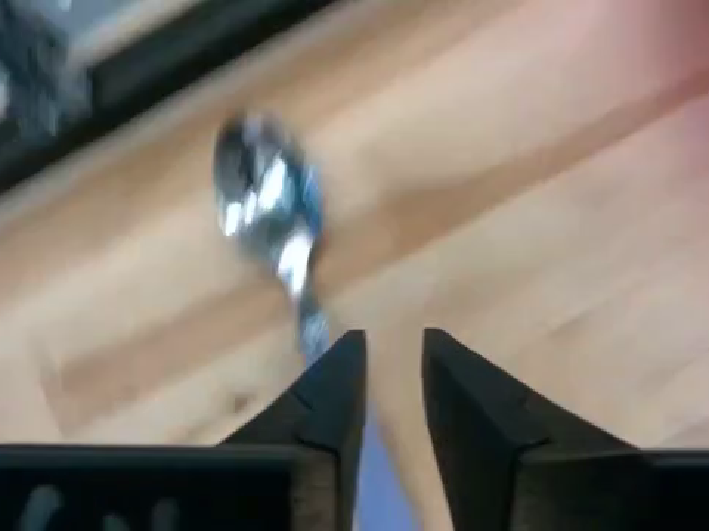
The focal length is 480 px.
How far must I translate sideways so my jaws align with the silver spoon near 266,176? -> left by 1.7 inches
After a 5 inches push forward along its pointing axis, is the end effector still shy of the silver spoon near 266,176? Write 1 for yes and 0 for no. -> 0
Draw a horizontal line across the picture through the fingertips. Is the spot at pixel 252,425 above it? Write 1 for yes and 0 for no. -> 0
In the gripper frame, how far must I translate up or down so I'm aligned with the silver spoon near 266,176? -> up by 1.1 inches
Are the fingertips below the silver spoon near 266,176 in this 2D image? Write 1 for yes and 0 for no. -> 1
